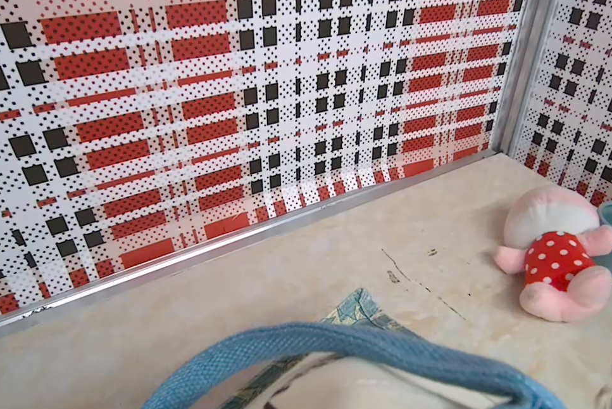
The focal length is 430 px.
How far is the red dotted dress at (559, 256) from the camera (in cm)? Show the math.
Physical size ~ 7.1 cm
Edge pixels: (531, 283), (578, 240)
Apparent size = sqrt((578 - 531)**2 + (283 - 240)**2) = 64 px
Depth = focal length * physical size / apparent size = 430 * 7.1 / 64 = 47.7 cm
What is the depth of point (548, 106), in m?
0.773
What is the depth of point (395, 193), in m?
0.712
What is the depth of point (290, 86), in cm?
58.0
